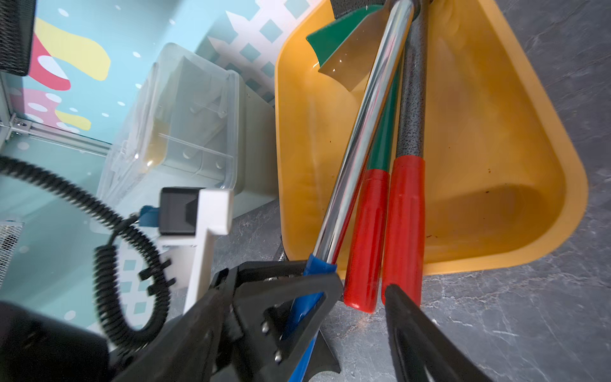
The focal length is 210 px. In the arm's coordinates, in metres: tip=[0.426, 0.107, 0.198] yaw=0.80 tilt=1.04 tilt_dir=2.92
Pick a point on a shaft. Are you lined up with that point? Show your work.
Shaft: at (363, 116)
Spot straight below the gripper: (380, 293)
Error right in the picture: about 0.010 m (as if seen from straight overhead; perspective puts the point's pixel left of the landing spot)
Error up in the picture: about 0.131 m
Picture right, in the arm's axes = (cos(yaw), sin(yaw)) = (cos(0.80), sin(0.80)) = (0.697, 0.717)
Picture up, in the arm's axes = (-sin(yaw), cos(yaw)) = (-0.717, 0.697)
Move = error right * picture right + error up * picture up = 0.010 * (0.697, 0.717) + 0.131 * (-0.717, 0.697) = (-0.087, 0.098) m
Goal = tip + move = (0.426, 0.107) + (-0.087, 0.098) = (0.339, 0.205) m
Distance to move = sqrt((-0.087)^2 + 0.098^2) = 0.131 m
Lined up (within 0.02 m)? 0.131 >= 0.02, so no
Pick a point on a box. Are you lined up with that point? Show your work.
Box: at (495, 165)
Spot straight below the gripper: (380, 293)
Error right in the picture: about 0.088 m
Error up in the picture: about 0.102 m
Picture right, in the arm's axes = (cos(yaw), sin(yaw)) = (cos(0.80), sin(0.80)) = (0.697, 0.717)
Picture up, in the arm's axes = (-sin(yaw), cos(yaw)) = (-0.717, 0.697)
Move = error right * picture right + error up * picture up = 0.088 * (0.697, 0.717) + 0.102 * (-0.717, 0.697) = (-0.012, 0.134) m
Goal = tip + move = (0.426, 0.107) + (-0.012, 0.134) = (0.414, 0.241) m
Distance to move = sqrt((-0.012)^2 + 0.134^2) = 0.135 m
Lined up (within 0.02 m)? 0.135 >= 0.02, so no
